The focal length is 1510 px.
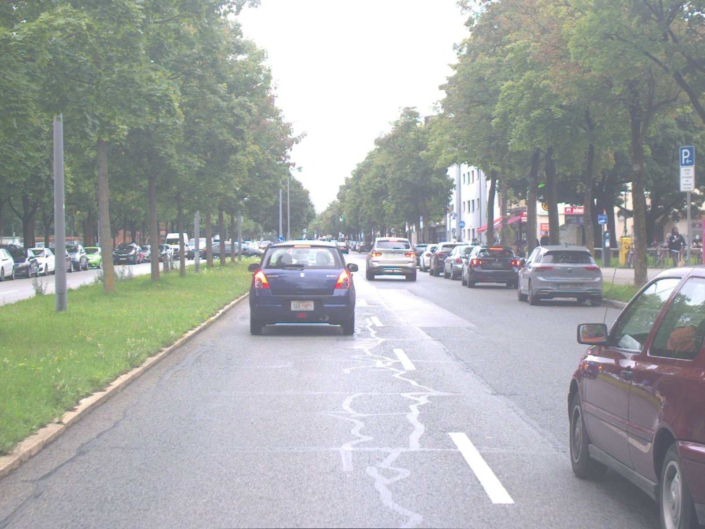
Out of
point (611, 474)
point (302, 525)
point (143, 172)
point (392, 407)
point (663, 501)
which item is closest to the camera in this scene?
point (663, 501)

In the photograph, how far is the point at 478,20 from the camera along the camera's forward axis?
195ft

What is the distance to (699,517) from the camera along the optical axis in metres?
6.59

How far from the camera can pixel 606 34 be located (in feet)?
99.8

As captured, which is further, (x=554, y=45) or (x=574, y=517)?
(x=554, y=45)

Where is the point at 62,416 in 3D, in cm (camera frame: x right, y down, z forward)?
(-223, 116, 1157)

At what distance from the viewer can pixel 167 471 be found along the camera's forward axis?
9902 mm

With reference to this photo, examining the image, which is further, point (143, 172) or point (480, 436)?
point (143, 172)

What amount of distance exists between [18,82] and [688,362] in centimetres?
1291

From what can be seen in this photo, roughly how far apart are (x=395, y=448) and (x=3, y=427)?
2.78 metres

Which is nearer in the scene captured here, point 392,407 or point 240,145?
point 392,407

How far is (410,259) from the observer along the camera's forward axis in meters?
56.7

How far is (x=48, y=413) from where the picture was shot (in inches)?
452

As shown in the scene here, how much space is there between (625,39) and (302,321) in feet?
39.6

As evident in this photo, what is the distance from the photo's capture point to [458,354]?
19820 mm

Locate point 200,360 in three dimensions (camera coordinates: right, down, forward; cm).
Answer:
(-183, 116, 1824)

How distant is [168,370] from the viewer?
56.2ft

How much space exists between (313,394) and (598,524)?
6.79m

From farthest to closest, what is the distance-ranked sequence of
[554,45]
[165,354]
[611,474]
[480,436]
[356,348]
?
[554,45]
[356,348]
[165,354]
[480,436]
[611,474]

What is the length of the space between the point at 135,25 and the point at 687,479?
1328 centimetres

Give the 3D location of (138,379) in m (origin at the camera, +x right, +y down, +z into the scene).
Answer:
(-2.16, 1.16, 15.21)

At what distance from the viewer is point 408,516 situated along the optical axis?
26.9ft

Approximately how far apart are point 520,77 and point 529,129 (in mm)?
3390
